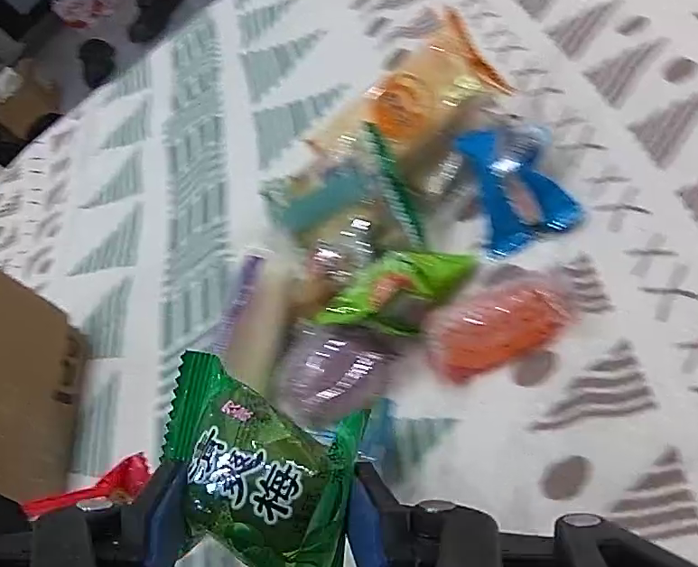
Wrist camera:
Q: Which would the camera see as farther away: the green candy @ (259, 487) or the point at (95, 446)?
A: The point at (95, 446)
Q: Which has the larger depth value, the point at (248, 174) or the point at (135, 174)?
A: The point at (135, 174)
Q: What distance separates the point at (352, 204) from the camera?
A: 29.2 centimeters
